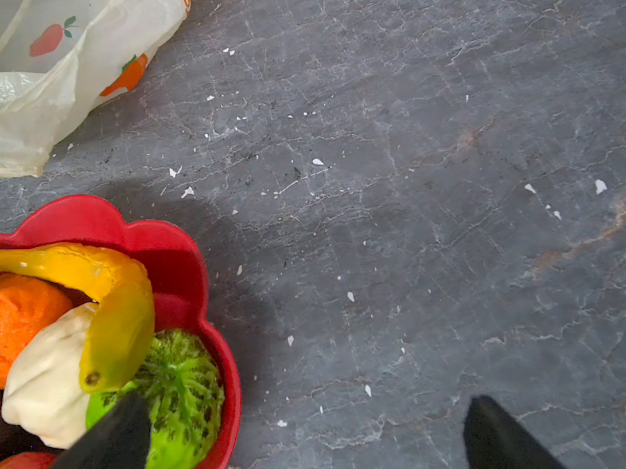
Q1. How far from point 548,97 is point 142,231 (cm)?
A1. Roughly 32.8 cm in a straight line.

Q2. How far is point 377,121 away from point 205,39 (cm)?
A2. The distance is about 19.8 cm.

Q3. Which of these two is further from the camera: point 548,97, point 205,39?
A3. Point 205,39, it's more distant.

